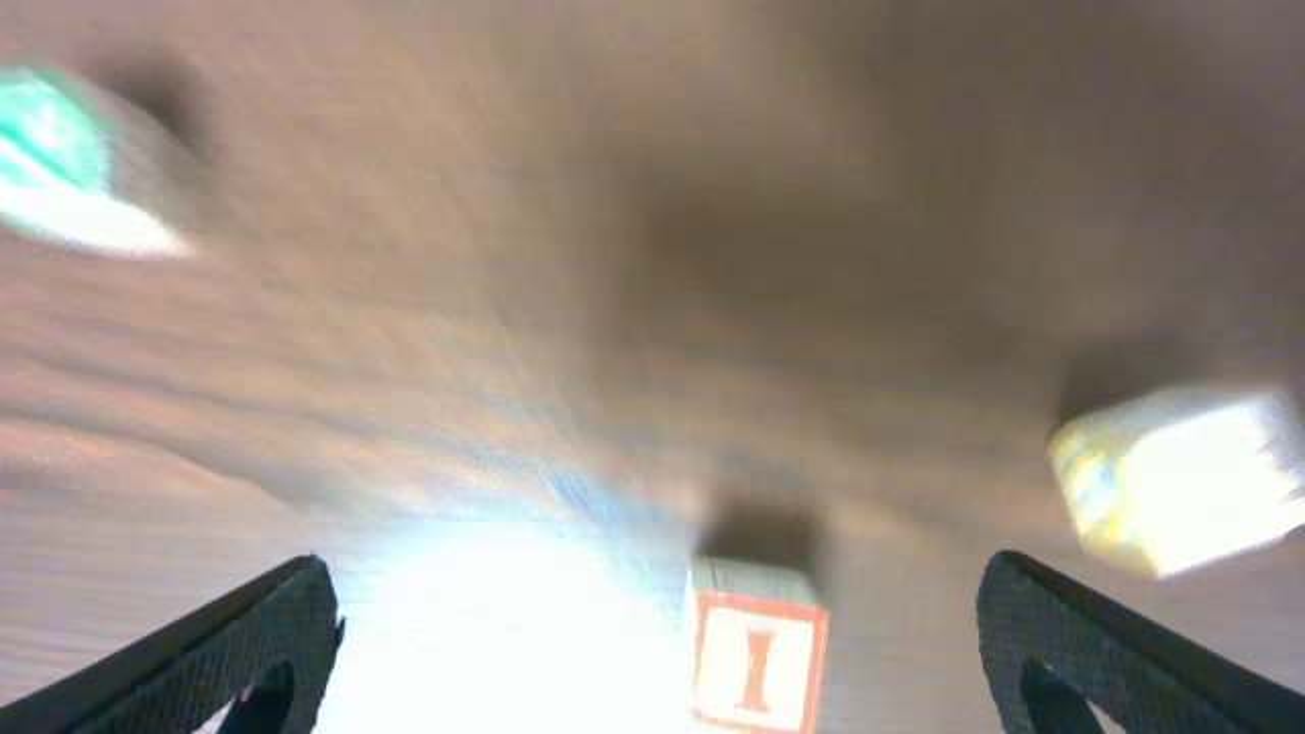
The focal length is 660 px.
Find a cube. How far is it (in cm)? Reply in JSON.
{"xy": [759, 620], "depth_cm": 15.0}
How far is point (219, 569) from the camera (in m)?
0.19
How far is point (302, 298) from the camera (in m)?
0.19
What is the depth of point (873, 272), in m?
0.18
